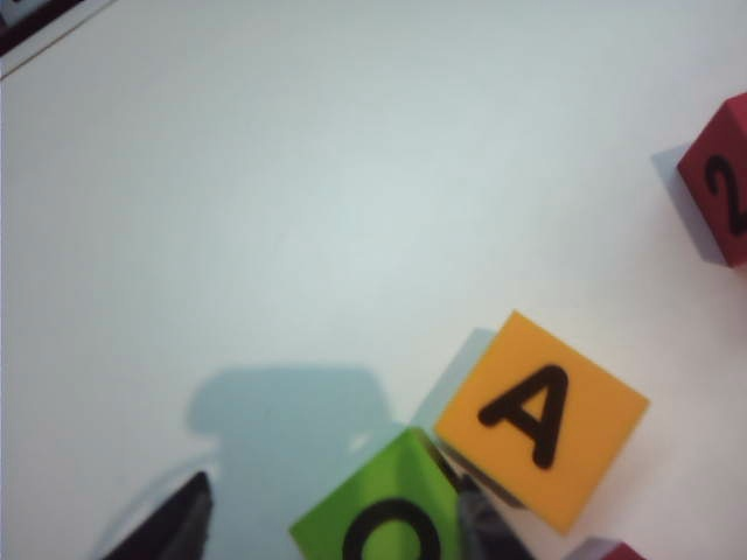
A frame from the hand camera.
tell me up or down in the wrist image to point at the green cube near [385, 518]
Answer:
Down
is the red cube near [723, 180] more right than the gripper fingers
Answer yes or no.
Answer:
Yes
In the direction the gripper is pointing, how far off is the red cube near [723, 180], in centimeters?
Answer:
13.4 cm
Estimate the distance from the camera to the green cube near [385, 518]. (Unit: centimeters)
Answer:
16.9 cm
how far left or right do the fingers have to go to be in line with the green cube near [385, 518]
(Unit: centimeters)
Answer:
0.9 cm right
